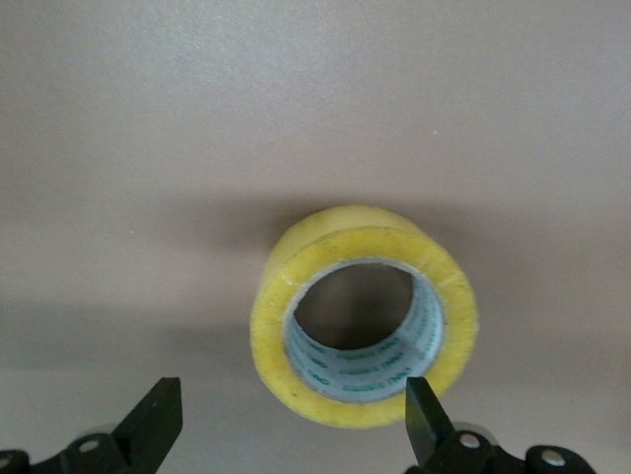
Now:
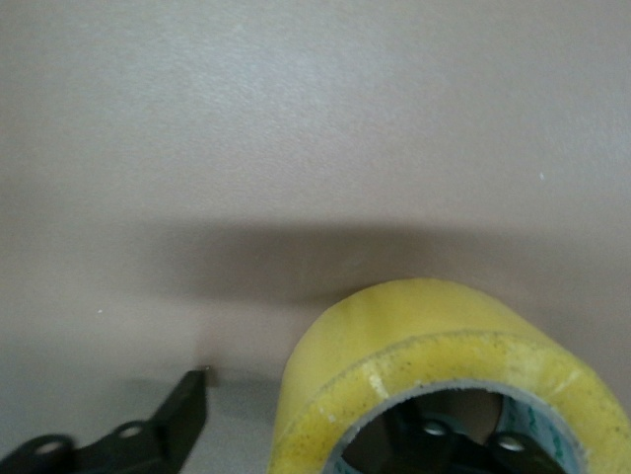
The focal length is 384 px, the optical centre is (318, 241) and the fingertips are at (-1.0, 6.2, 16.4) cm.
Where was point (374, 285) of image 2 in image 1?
[322, 210]
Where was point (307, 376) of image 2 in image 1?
[275, 263]
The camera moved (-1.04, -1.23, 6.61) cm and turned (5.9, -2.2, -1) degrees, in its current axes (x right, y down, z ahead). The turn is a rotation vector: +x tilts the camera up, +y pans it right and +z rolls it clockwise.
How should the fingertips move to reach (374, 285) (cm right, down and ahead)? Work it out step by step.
In image 1: (322, 210)
Lens distortion: small
Corrected for the turn = (322, 210) rotated by (-5.9, 2.2, 1) degrees = (337, 250)
Shift in x = 337 - 374 = -37 px
Pixels from centre = 337 - 318 = 19 px
Depth = (focal length * move right - pixels from centre * move ahead) / shift = (384 * (-1.04) - 19 * 6.61) / (-37) = (-399.36 - 125.59) / (-37) = -524.95 / (-37) = 14.2 cm
Right of the camera = (x - centre x) * depth / focal length = (374 - 318) * 14.2 / 384 = 2.1 cm
Down from the camera = (y - centre y) * depth / focal length = (285 - 241) * 14.2 / 384 = 1.6 cm
From the fingertips = (right, down, depth) - fingertips = (2.1, 1.6, 14.2) - (-1.0, 6.2, 16.4) = (3.1, -4.6, -2.2) cm
If I closed now, would that point be between the fingertips? no
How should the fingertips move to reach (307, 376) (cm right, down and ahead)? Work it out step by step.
In image 1: (275, 263)
Lens distortion: small
Corrected for the turn = (275, 263) rotated by (-5.9, 2.2, 1) degrees = (289, 302)
Shift in y = 302 - 376 = -74 px
Pixels from centre = 302 - 241 = 61 px
Depth = (focal length * move down - pixels from centre * move ahead) / shift = (384 * (-1.23) - 61 * 6.61) / (-74) = (-472.32 - 403.21) / (-74) = -875.53 / (-74) = 11.8 cm
Right of the camera = (x - centre x) * depth / focal length = (307 - 318) * 11.8 / 384 = -0.3 cm
Down from the camera = (y - centre y) * depth / focal length = (376 - 241) * 11.8 / 384 = 4.1 cm
From the fingertips = (right, down, depth) - fingertips = (-0.3, 4.1, 11.8) - (-1.0, 6.2, 16.4) = (0.7, -2.1, -4.6) cm
If I closed now, would that point be between the fingertips? no
